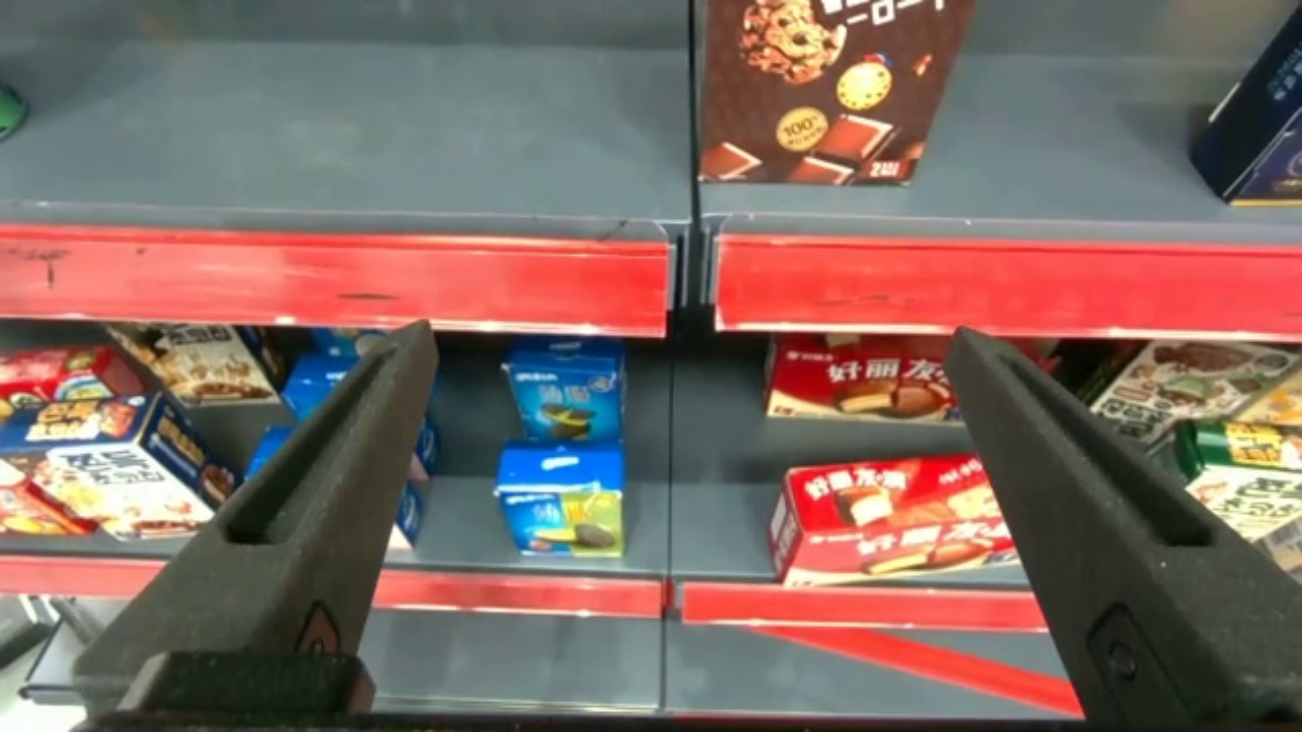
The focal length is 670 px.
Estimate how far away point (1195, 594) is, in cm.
7.2
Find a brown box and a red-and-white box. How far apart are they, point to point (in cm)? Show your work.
Brown box: pixel (824, 68), depth: about 24.5 cm
Red-and-white box: pixel (879, 519), depth: about 53.7 cm
Gap across the image: about 26.6 cm
Depth gap = 53.7 - 24.5 = 29.2 cm
Total distance = sqrt(gap across the image^2 + depth gap^2) = sqrt(26.6^2 + 29.2^2) = 39.5 cm
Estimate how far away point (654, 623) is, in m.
0.74
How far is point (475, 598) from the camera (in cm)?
62.7
